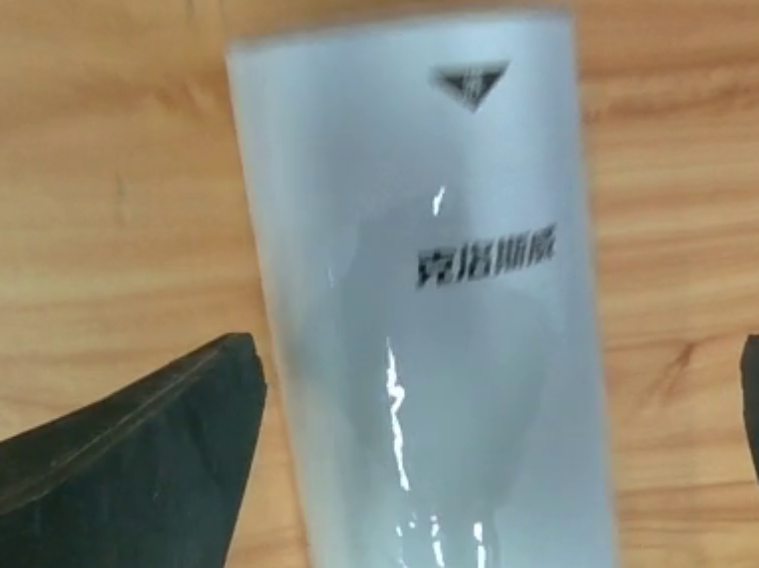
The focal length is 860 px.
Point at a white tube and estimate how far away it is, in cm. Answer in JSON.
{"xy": [411, 148], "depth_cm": 13.9}
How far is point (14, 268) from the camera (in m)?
0.182
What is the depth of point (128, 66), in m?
0.182
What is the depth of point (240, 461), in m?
0.132
